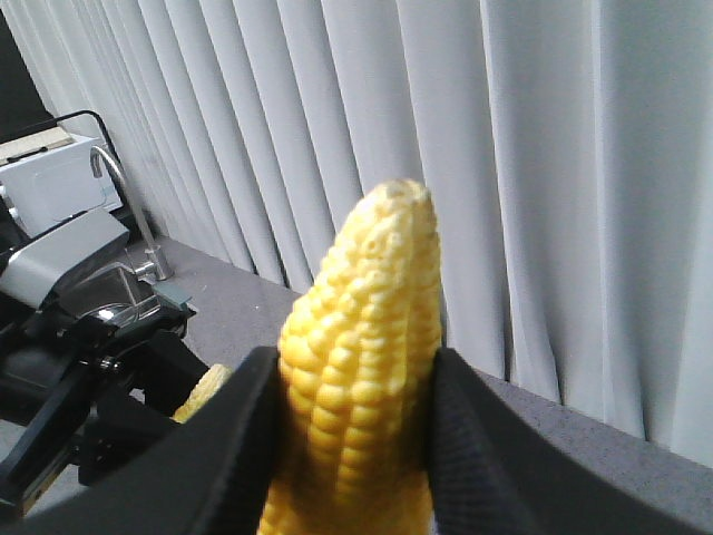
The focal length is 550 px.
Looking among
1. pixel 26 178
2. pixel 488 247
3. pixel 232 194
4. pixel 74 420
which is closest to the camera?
pixel 74 420

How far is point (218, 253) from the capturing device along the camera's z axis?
1508 mm

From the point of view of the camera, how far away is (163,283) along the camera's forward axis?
1.437 m

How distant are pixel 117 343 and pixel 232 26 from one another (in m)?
0.704

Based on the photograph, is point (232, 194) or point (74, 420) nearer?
point (74, 420)

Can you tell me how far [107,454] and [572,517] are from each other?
0.908ft

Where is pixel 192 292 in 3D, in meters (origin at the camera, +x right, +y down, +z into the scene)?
(-0.409, 0.110, 1.396)

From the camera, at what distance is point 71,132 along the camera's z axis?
1.572 meters

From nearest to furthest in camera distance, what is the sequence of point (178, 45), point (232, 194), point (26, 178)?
point (178, 45) < point (232, 194) < point (26, 178)

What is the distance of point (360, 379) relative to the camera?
0.101 meters

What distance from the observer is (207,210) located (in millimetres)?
1362

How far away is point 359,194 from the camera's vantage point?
885mm

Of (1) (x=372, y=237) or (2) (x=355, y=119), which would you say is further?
(2) (x=355, y=119)

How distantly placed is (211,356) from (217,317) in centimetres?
15.0

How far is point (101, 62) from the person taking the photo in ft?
4.316

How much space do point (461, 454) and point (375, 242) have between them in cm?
3.8

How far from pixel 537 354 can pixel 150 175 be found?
3.711 feet

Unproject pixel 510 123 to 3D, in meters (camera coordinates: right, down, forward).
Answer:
(0.170, -0.136, 0.596)

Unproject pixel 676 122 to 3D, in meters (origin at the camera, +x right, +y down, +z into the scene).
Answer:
(0.292, -0.115, 0.501)

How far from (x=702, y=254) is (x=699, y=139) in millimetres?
118

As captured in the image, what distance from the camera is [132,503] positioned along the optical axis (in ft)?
0.223

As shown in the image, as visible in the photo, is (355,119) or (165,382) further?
(355,119)

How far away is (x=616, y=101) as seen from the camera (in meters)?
0.505
